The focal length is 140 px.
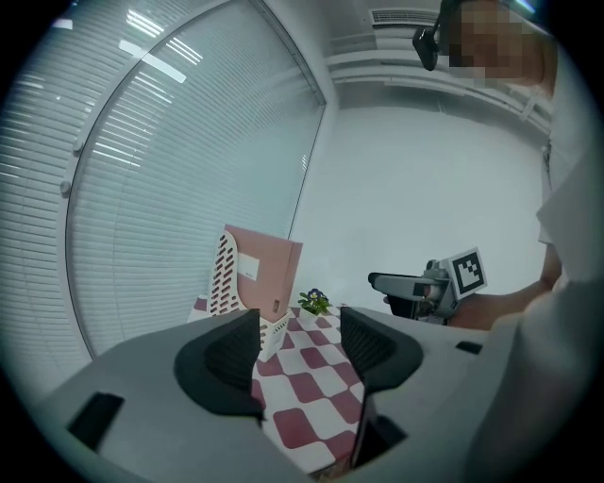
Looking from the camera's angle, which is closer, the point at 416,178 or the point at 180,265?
the point at 180,265

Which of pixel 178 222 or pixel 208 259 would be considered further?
pixel 208 259

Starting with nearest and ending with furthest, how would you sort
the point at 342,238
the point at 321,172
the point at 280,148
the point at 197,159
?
the point at 197,159 → the point at 280,148 → the point at 342,238 → the point at 321,172

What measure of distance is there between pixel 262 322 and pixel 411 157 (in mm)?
1310

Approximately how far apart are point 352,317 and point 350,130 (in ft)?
4.843

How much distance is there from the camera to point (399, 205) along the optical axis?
0.799 m

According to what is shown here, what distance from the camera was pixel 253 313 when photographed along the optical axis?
8.5 cm

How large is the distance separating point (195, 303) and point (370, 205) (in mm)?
1071

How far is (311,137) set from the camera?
0.975 metres

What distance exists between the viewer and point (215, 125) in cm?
41.5

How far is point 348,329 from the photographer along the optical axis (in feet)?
0.270

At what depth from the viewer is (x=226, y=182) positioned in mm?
543

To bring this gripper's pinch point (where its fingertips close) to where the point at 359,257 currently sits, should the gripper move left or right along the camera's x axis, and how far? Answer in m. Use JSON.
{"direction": "right", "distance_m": 0.340}

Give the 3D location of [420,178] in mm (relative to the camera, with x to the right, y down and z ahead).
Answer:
(799, -424, 764)

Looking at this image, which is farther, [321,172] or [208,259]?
[321,172]

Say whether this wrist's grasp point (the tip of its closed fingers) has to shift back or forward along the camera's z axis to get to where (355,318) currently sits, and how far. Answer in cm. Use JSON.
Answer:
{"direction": "back", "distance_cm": 3.3}

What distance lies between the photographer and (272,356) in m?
0.332

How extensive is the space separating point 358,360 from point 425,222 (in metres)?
0.986

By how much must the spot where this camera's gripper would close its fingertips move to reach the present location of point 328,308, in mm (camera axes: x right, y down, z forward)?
(136, 327, 633)

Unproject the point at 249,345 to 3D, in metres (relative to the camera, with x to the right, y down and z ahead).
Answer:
(-0.033, 0.064, 0.072)

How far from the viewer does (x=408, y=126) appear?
849 millimetres

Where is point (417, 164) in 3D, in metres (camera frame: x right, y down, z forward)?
(0.817, -0.546, 0.784)

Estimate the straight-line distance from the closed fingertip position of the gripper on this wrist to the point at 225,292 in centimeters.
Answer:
36.2

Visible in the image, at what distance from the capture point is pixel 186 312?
479 mm

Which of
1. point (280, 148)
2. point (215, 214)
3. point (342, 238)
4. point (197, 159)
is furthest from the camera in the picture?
point (342, 238)

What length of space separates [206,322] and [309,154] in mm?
1180

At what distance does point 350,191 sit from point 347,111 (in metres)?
0.984
